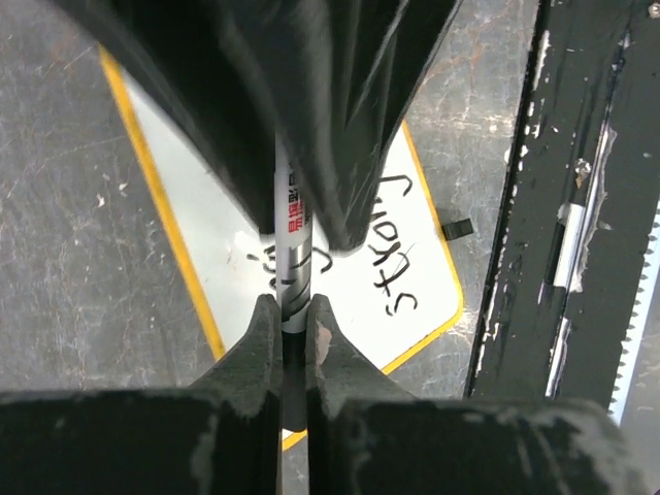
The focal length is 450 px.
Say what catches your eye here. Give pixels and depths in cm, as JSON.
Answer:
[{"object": "whiteboard", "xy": [210, 237], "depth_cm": 24.2}, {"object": "silver-and-black marker", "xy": [292, 249], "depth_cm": 11.9}]

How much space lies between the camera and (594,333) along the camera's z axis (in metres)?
0.389

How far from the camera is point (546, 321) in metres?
0.392

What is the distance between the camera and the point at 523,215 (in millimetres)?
383

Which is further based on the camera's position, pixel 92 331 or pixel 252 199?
pixel 92 331

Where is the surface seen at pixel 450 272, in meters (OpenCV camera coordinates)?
(0.095, 0.020, 0.364)

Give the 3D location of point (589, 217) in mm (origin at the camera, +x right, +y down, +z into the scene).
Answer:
(213, -25, 378)

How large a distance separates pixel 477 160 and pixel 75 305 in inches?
15.21

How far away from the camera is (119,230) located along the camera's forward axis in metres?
0.396

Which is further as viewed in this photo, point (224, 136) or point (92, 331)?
point (92, 331)

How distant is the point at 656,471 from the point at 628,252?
0.643 ft

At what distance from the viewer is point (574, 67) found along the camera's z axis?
14.48 inches

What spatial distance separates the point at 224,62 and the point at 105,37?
21 mm

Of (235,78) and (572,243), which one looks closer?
(235,78)

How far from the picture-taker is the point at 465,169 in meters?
0.380

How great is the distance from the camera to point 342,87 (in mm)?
86

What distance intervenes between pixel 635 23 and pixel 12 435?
0.461 m

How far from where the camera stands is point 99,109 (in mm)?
384
